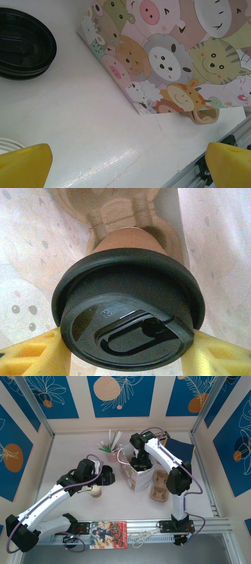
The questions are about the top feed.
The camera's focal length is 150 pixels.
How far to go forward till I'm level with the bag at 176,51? The fingertips would draw even with the bag at 176,51 after a forward move of 11.2 centimeters.
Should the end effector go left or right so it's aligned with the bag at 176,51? Relative to the gripper, the bag at 176,51 is on the right.
